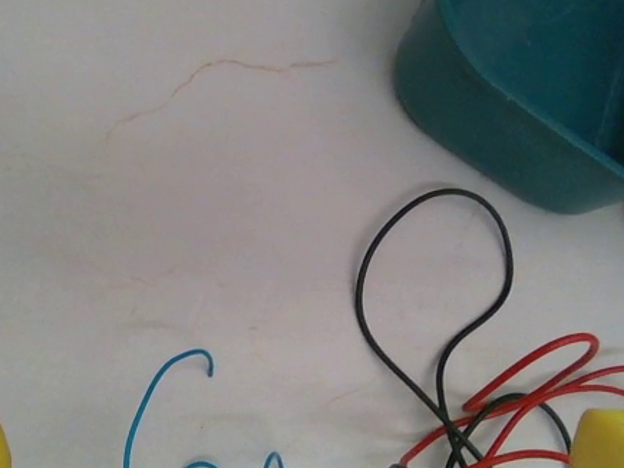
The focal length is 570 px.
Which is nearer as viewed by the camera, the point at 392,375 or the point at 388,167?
the point at 392,375

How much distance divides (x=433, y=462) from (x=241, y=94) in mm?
189

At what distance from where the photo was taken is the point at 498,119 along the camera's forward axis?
260 millimetres

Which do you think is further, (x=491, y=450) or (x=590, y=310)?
(x=590, y=310)

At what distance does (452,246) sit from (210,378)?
0.453ft

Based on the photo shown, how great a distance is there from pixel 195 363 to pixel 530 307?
0.566ft

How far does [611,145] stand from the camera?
0.345 m

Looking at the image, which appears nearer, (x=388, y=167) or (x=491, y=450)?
(x=491, y=450)

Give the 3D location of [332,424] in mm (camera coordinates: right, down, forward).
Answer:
(8, 79, 236)

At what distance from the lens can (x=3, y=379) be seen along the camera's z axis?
19.6 centimetres

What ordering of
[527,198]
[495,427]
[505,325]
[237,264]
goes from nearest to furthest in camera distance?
[237,264] < [495,427] < [505,325] < [527,198]

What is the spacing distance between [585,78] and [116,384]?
1.083 ft

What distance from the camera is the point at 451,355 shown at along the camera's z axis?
0.878 ft

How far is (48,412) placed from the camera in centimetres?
19.9

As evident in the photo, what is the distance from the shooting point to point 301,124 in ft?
0.911

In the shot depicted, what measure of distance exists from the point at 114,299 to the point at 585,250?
0.824 ft

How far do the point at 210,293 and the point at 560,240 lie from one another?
0.644ft

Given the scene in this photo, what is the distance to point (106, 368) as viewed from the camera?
21.1 cm

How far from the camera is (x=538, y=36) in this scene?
36.1cm

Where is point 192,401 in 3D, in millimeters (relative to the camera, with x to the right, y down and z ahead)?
(-47, 65, 219)

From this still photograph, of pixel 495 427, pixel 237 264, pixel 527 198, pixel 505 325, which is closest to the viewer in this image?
pixel 237 264

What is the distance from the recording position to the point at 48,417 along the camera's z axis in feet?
0.650

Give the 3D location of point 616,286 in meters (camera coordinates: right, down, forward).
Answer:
(0.167, 0.029, 0.319)
